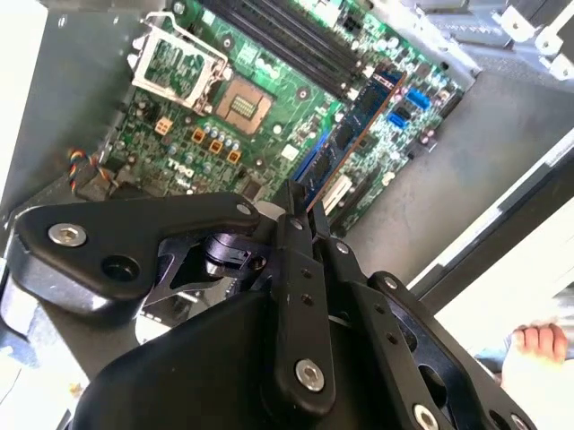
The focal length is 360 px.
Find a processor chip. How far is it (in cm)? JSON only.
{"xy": [244, 107], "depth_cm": 31.4}
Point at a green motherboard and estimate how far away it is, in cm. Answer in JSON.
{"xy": [244, 133], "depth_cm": 32.6}
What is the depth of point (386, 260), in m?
0.304
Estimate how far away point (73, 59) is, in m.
0.196
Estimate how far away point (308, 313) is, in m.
0.078
